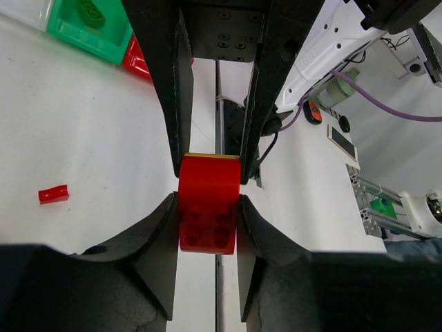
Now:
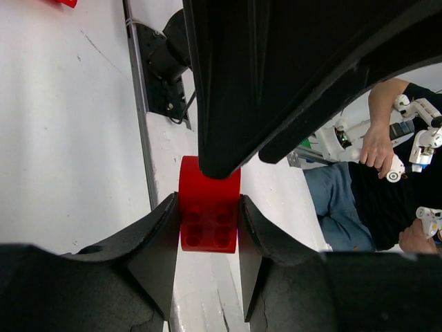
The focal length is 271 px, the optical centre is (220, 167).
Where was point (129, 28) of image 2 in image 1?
[218, 102]
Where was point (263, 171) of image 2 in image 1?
[333, 234]
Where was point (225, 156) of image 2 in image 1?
moved
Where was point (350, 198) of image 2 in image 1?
out of view
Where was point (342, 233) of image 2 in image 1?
out of view
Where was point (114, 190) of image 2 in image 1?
hidden
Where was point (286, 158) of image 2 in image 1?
[362, 225]
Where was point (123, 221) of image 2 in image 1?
[191, 258]
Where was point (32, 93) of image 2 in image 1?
[142, 150]
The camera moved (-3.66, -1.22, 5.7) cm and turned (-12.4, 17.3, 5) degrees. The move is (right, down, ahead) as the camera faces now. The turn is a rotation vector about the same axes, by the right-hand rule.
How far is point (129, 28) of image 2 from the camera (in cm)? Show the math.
In image 1: (218, 102)
Lens distortion: small
Without the rotation = (218, 102) rotated by (12.4, -17.3, -5) degrees = (120, 34)
Parallax in x = 120 − 129 = -9 px, too small to triangulate
Estimated depth ≈ 49.8 cm
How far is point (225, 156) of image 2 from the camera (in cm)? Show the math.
In image 1: it moved, so can't triangulate
Estimated depth ≈ 10.3 cm
